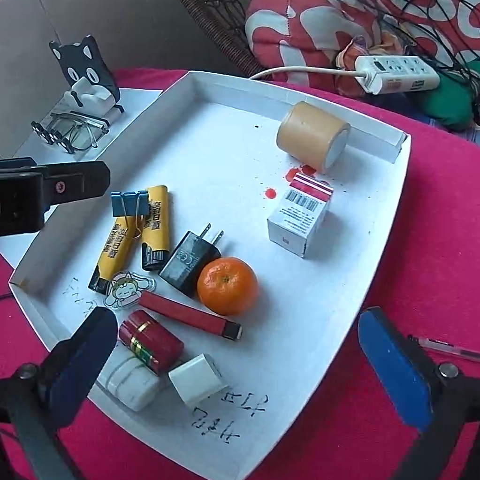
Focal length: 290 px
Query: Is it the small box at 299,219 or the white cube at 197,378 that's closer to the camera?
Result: Weighing the small box at 299,219 against the white cube at 197,378 for camera distance, the nearer is the white cube.
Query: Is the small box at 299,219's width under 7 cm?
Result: Yes.
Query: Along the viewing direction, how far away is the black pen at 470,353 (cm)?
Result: The depth of the black pen at 470,353 is 15.3 cm.
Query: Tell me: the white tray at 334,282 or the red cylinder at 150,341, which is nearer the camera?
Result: The nearer to the camera, of the white tray at 334,282 and the red cylinder at 150,341, is the red cylinder.
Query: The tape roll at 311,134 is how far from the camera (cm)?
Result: The distance between the lens and the tape roll at 311,134 is 22.2 cm.
